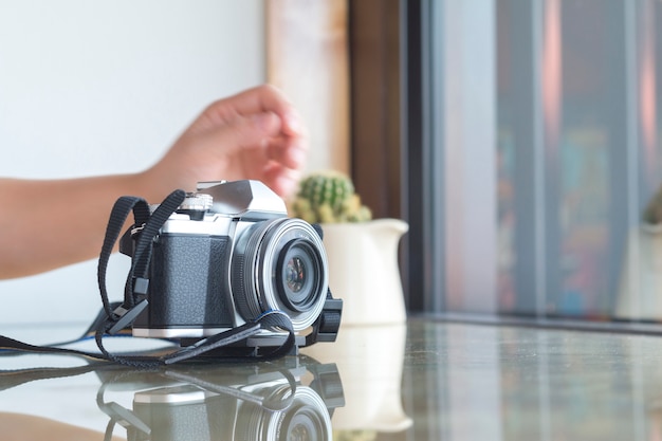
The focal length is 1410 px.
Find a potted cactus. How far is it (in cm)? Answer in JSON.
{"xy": [354, 249], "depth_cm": 116.3}
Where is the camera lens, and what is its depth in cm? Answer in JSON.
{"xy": [280, 271], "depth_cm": 73.3}
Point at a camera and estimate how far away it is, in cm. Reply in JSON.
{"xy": [234, 269], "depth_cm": 73.7}
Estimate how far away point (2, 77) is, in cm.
143.5
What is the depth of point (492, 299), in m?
1.597
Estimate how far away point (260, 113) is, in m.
1.010
